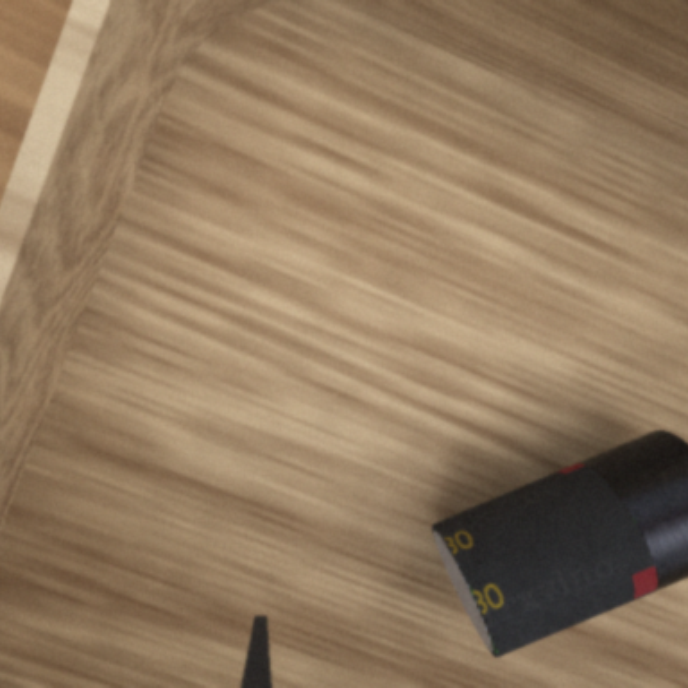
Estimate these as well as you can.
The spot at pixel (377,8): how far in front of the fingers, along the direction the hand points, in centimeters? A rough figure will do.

6 centimeters or so.

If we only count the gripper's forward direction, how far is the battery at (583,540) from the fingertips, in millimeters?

30 millimeters in the pointing direction.

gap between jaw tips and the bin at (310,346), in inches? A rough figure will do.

Distance is 3 inches.

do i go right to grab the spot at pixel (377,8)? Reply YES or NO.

NO

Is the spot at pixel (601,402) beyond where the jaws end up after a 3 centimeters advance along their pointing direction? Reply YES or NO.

YES

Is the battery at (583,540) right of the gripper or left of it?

Easy: right.

